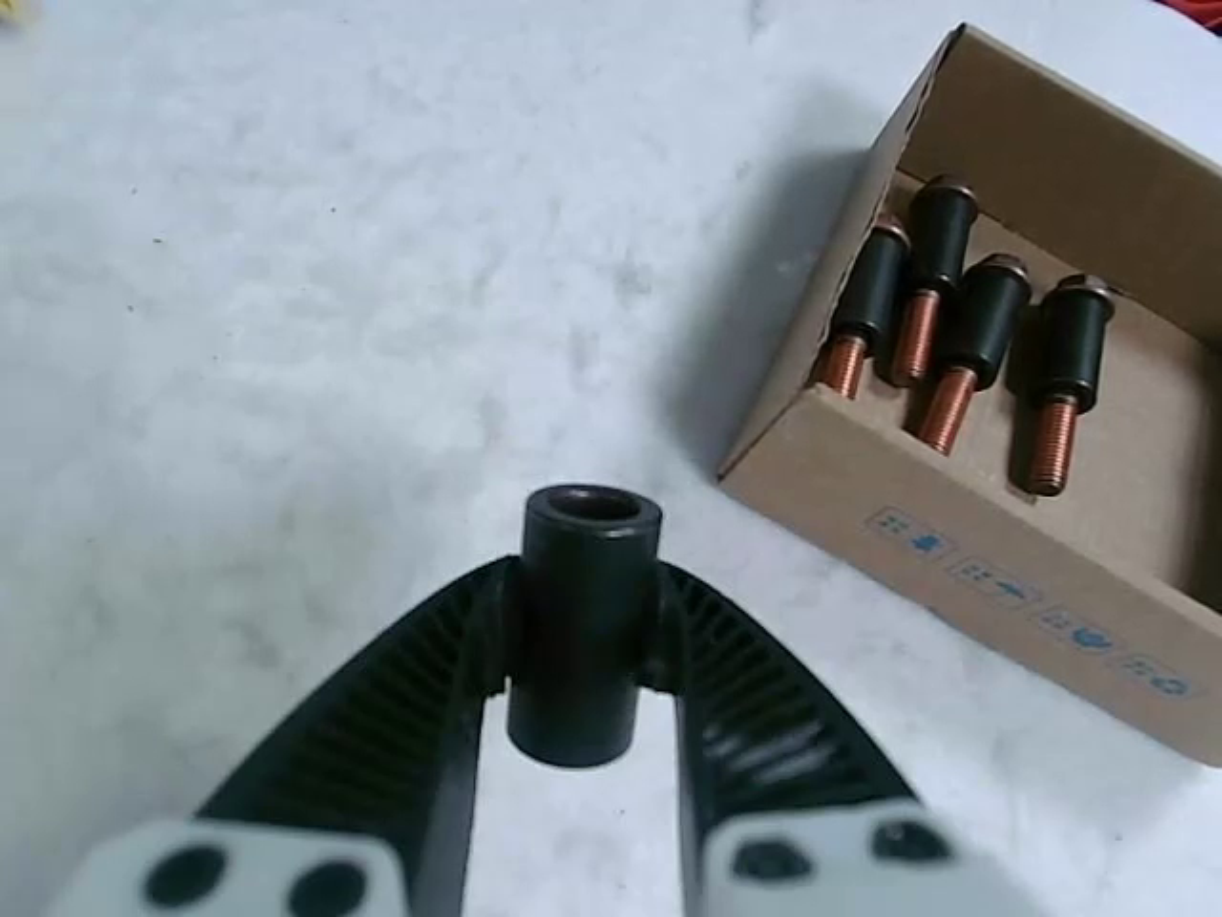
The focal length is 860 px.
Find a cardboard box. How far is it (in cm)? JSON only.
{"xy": [993, 554], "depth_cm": 18.4}
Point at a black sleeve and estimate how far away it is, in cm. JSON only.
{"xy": [583, 660], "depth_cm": 12.2}
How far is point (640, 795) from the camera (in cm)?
19.1
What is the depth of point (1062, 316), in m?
0.25
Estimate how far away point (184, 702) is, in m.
0.18
